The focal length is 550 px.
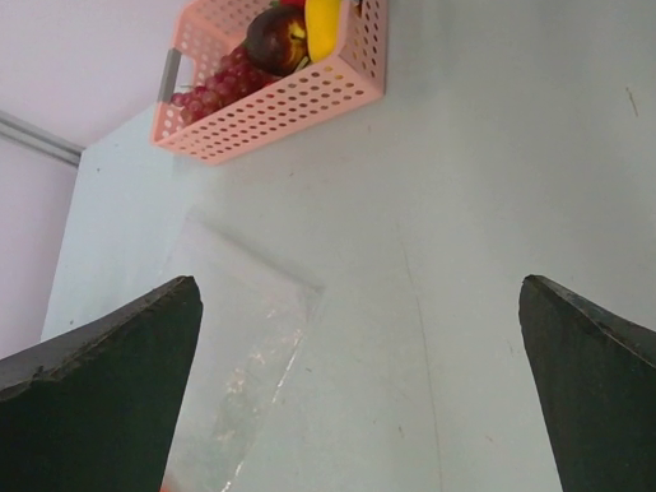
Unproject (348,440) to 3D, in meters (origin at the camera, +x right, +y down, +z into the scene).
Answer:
(0.017, 0.154, 0.440)

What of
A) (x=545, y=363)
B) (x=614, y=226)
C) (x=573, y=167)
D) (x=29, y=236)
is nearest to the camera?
(x=545, y=363)

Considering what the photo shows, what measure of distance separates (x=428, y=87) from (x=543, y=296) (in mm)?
403

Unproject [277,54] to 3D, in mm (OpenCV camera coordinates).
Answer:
(-55, -209, 593)

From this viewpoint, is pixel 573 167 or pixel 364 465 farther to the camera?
pixel 364 465

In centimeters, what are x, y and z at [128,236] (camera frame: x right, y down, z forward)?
(-27.9, -1.4, 78.4)

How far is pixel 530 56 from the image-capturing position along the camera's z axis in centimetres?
43.3

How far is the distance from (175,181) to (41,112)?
0.339m

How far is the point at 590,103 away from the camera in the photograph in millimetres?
387

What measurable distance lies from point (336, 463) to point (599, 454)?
0.369 meters

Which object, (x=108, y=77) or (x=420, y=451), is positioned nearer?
(x=420, y=451)

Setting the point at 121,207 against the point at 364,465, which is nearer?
the point at 364,465

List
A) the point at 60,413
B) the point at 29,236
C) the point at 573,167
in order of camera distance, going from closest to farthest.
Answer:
1. the point at 60,413
2. the point at 573,167
3. the point at 29,236

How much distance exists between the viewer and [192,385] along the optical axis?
1.937 ft

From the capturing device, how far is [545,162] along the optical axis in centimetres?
39.7

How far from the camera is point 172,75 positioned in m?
0.680

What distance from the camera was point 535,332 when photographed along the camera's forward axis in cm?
13.5

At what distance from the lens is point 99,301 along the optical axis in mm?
787

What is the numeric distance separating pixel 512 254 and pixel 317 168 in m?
0.240

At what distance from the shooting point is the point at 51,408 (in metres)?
0.082

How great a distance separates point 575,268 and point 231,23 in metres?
0.556

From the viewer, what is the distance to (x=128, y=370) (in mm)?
107

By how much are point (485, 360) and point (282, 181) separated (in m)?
0.306
